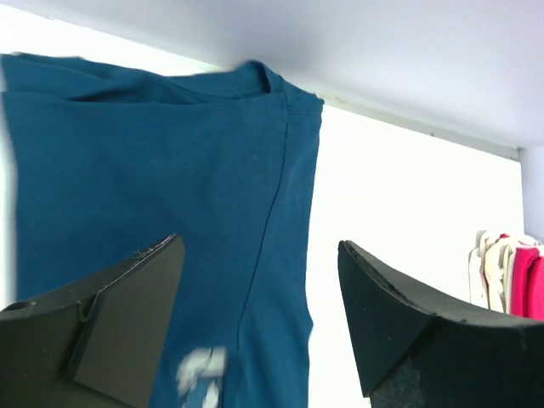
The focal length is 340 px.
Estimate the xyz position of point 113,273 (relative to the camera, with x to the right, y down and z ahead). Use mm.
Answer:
(-47, 20, 100)

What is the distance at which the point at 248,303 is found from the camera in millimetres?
288

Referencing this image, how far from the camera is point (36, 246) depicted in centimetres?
21.1

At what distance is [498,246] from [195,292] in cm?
44.8

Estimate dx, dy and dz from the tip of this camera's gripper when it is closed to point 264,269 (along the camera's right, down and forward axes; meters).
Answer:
(0.000, 0.037, 0.149)

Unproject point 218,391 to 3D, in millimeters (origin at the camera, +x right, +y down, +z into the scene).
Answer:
(-42, 149, 269)

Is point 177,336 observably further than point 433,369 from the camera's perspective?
Yes

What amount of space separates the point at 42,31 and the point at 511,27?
0.332 m

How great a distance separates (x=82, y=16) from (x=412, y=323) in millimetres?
273

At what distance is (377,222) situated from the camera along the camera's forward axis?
15.19 inches

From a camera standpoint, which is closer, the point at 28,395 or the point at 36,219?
the point at 28,395

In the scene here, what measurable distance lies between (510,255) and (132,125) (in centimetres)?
51.7

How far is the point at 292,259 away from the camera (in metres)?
0.315

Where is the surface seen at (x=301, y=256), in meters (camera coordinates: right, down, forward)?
(0.030, 0.046, 0.321)

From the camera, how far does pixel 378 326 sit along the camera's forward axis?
92 millimetres

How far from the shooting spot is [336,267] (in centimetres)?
34.8

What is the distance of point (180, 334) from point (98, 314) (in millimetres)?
194

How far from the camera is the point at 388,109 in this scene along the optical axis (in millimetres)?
403

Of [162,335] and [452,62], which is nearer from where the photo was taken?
[162,335]

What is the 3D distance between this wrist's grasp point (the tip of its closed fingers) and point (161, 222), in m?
0.130

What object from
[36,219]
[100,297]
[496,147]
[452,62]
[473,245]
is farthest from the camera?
[496,147]

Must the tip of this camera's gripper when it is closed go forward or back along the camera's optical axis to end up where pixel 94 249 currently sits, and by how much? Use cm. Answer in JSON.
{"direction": "forward", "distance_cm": 7.9}

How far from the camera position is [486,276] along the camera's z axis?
0.487m

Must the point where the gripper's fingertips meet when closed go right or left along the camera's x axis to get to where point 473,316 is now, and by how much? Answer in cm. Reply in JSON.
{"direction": "right", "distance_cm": 4.6}

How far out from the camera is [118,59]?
0.242 m

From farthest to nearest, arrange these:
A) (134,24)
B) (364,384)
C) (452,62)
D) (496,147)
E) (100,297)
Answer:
(496,147)
(452,62)
(134,24)
(364,384)
(100,297)

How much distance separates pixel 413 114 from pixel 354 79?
134 millimetres
